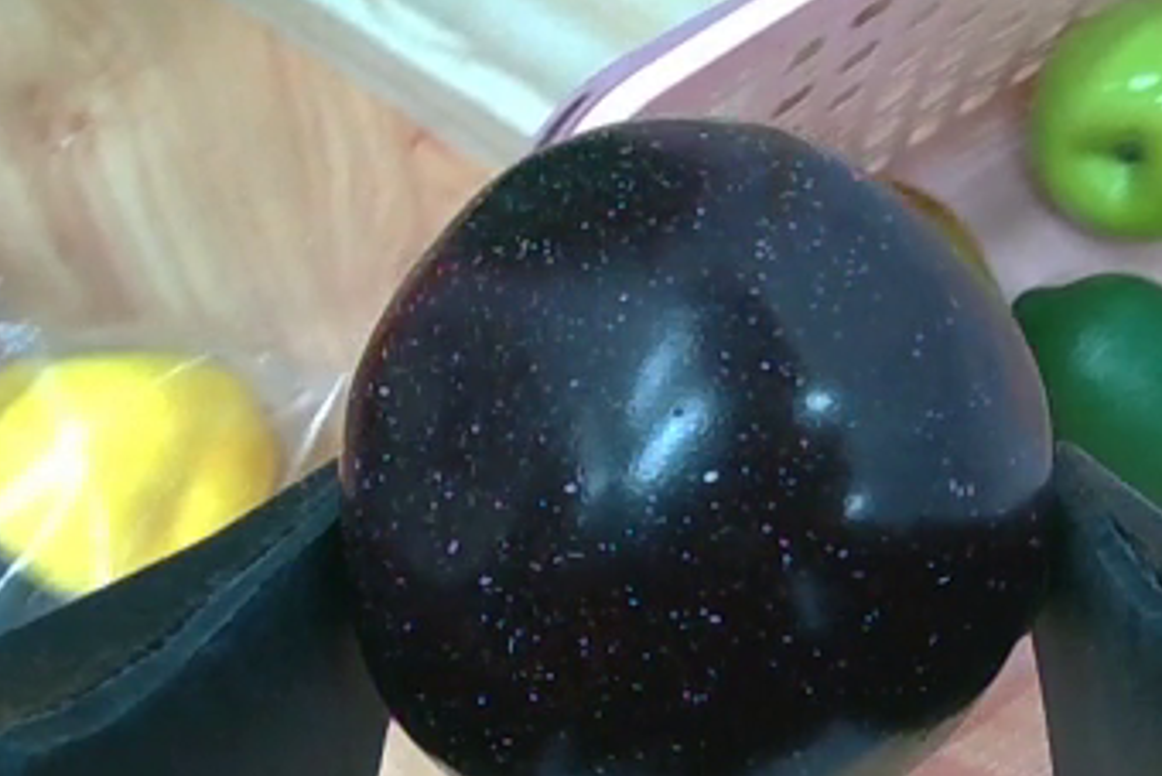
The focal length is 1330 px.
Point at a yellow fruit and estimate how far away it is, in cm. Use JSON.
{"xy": [114, 456], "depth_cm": 34.2}
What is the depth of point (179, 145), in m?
0.437
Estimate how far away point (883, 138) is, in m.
0.420
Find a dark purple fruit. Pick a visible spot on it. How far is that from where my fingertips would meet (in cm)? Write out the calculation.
Where the fingertips would meet: at (725, 484), depth ≈ 14.9 cm
Dark purple fruit: at (698, 429), depth ≈ 10.2 cm
Ahead = object depth − fingertip depth = 10.2 − 14.9 = -4.7 cm
Right of the fingertips ≈ 0.0 cm
Down from the fingertips ≈ -1.0 cm
Distance = √(ahead² + right² + down²) = √((-4.7)² + 0.0² + (-1.0)²) = 4.8 cm
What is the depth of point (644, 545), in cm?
10.2
